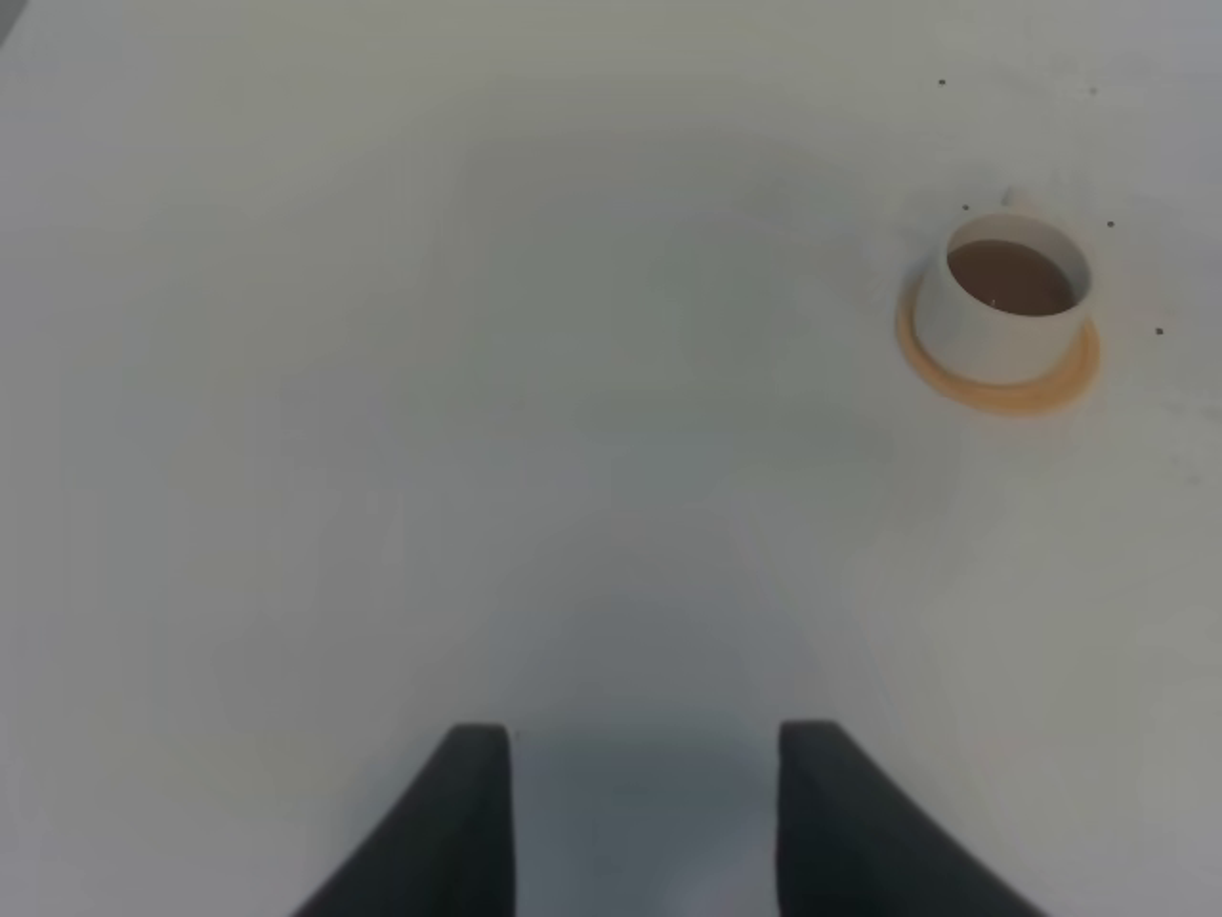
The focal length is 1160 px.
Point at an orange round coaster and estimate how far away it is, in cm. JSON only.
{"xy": [1054, 390], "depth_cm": 41.1}
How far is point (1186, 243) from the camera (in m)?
0.45
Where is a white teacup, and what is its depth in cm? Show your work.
Pixel: (978, 342)
Edge pixels: (959, 375), (1049, 222)
Apparent size = sqrt((1049 - 959)^2 + (375 - 222)^2) = 178 px
Physical size: about 5.9 cm
Depth = focal length * physical size / apparent size = 1160 * 5.9 / 178 = 38.4 cm
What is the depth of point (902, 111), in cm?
49.0
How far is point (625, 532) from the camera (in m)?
0.38
